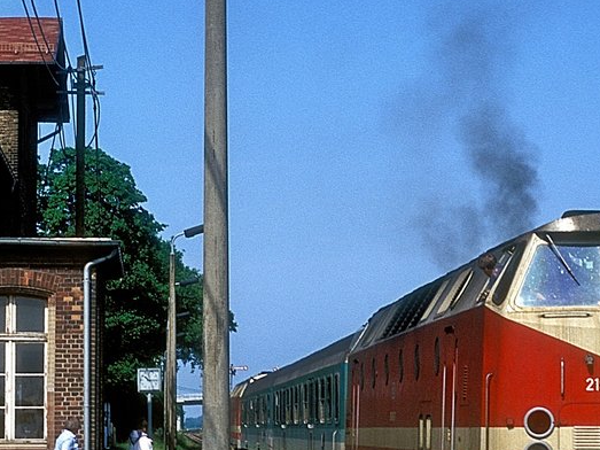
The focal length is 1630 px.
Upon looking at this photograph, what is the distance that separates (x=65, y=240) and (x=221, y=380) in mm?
12411

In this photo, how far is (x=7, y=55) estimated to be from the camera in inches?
1421

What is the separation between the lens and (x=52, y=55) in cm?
3602

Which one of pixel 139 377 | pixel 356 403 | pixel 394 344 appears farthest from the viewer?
pixel 139 377

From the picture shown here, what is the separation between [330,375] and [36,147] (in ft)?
54.4

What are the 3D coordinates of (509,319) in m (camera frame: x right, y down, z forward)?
(1.70, 0.77, 13.29)

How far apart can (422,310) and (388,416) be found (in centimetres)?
216

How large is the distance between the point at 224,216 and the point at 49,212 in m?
48.5

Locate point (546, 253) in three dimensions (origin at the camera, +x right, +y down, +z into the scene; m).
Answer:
(2.04, 0.23, 13.62)

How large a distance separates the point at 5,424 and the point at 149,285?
34817 millimetres

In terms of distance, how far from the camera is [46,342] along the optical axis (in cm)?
2375

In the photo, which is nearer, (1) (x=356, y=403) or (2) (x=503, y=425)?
(2) (x=503, y=425)

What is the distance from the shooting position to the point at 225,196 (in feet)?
37.8

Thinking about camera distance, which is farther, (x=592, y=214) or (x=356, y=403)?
(x=356, y=403)

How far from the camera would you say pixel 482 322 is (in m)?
13.7

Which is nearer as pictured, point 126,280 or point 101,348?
point 101,348

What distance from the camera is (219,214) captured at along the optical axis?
11.5 metres

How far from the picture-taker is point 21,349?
2374 centimetres

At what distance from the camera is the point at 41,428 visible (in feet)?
77.8

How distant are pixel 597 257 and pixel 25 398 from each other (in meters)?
12.2

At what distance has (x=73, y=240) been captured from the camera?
76.4 ft

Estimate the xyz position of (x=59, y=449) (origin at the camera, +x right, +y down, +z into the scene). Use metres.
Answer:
(-3.28, 3.05, 22.07)

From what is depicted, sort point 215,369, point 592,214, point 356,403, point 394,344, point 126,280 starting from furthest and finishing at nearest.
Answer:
point 126,280 > point 356,403 > point 394,344 > point 592,214 > point 215,369
